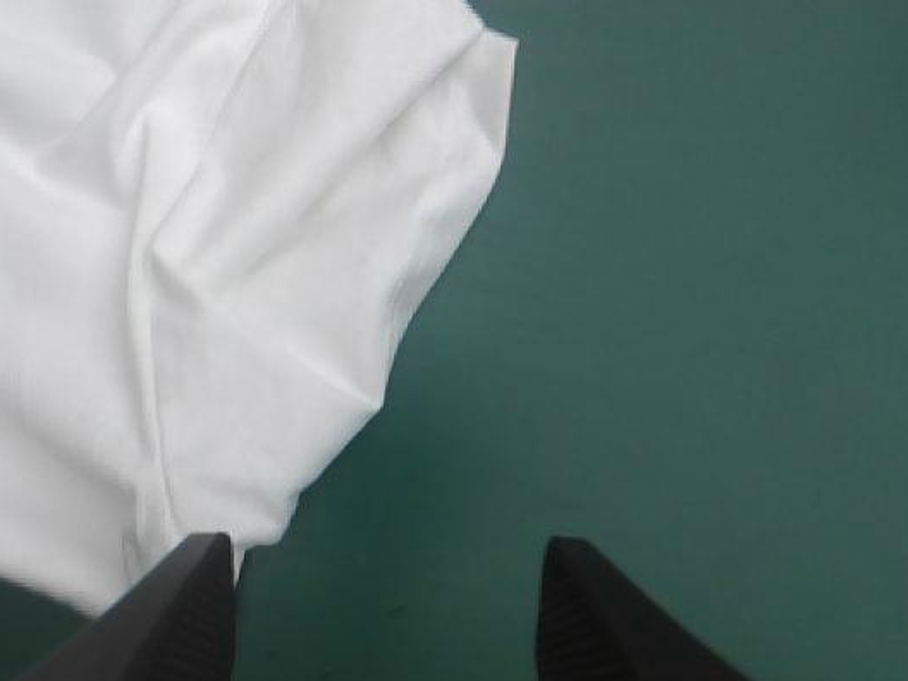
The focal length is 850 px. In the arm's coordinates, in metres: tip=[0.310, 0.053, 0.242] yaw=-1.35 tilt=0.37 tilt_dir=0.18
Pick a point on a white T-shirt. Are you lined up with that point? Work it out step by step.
White T-shirt: pixel (141, 236)
Going straight down, the gripper lands at: (371, 472)
Error right in the picture: about -0.076 m
Error up in the picture: about 0.076 m
Picture right, in the arm's axes = (cos(yaw), sin(yaw)) = (cos(-1.35), sin(-1.35)) = (0.219, -0.976)
Picture up, in the arm's axes = (-sin(yaw), cos(yaw)) = (0.976, 0.219)
Move = error right * picture right + error up * picture up = -0.076 * (0.219, -0.976) + 0.076 * (0.976, 0.219) = (0.058, 0.091) m
New position = tip + move = (0.310, 0.053) + (0.058, 0.091) = (0.368, 0.144) m
Length of the move = sqrt(0.058^2 + 0.091^2) = 0.108 m
Lined up (within 0.02 m)? 0.108 >= 0.02, so no
